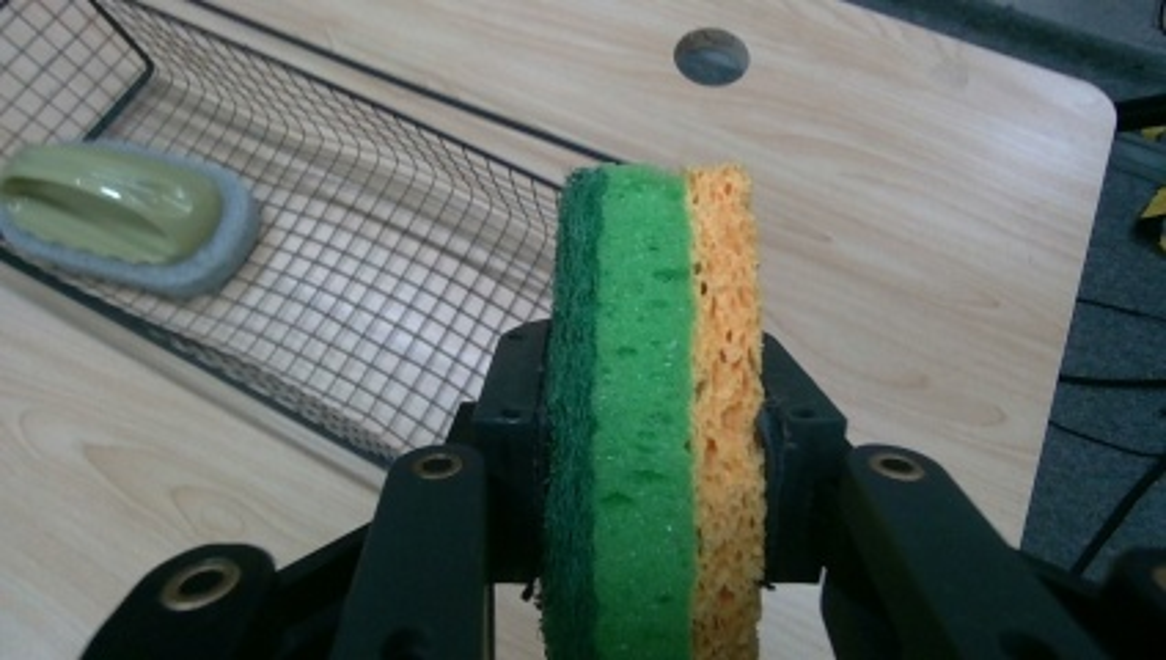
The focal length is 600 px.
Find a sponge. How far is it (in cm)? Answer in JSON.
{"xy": [213, 246], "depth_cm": 32.4}
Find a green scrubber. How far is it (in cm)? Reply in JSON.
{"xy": [620, 515], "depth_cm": 6.9}
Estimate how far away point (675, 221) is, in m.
0.076
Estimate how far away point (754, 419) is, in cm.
7.3
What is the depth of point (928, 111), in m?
0.377
